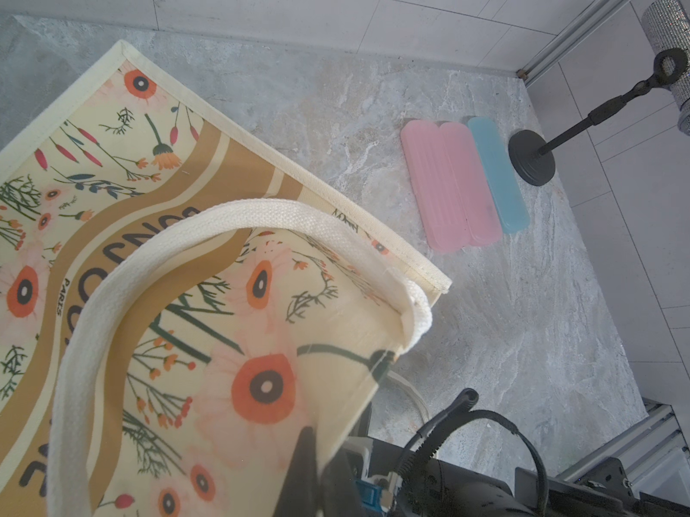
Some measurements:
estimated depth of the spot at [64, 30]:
330 millimeters
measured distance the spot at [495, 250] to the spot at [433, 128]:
230 millimeters
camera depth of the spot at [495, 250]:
539 millimeters
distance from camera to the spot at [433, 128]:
530 millimeters
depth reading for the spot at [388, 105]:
520 millimeters
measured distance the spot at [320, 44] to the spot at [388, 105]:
148 millimeters
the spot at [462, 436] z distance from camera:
412 millimeters
